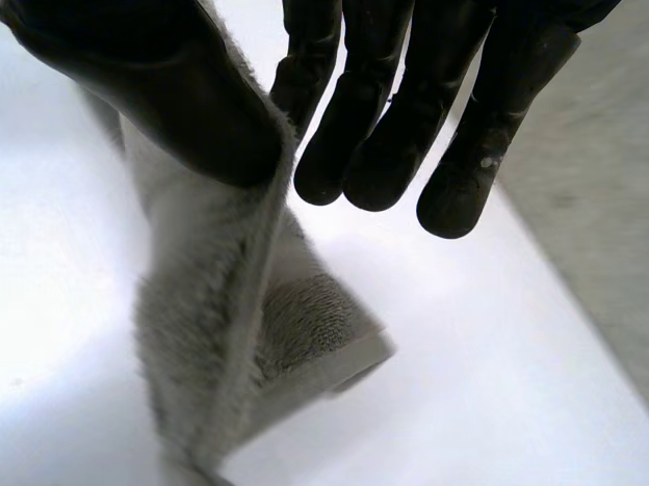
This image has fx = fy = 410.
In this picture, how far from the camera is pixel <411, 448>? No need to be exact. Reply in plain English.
The z-distance from the camera to pixel <411, 448> is 343 millimetres.
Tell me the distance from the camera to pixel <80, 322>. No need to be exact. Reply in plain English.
The estimated depth of pixel <80, 322> from the camera is 257 millimetres.
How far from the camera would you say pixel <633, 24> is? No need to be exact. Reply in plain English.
The photo places pixel <633, 24> at a depth of 518 millimetres.
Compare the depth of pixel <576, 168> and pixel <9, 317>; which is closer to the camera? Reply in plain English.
Checking pixel <576, 168> against pixel <9, 317>, the one with less depth is pixel <9, 317>.
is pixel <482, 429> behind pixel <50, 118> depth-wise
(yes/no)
yes
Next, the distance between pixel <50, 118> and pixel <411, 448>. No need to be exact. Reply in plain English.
The distance from pixel <50, 118> to pixel <411, 448> is 394 millimetres.
